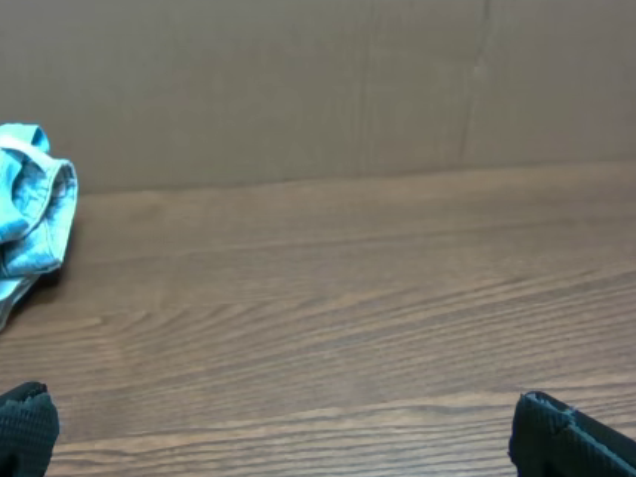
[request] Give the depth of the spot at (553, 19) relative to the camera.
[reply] Around 0.603 metres.
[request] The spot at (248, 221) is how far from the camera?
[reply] Around 0.529 metres.
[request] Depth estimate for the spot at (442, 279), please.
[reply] Around 0.440 metres.
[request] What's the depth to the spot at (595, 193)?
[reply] Around 0.614 metres.
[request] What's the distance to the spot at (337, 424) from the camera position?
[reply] Around 0.298 metres.
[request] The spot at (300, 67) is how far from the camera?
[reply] Around 0.567 metres.
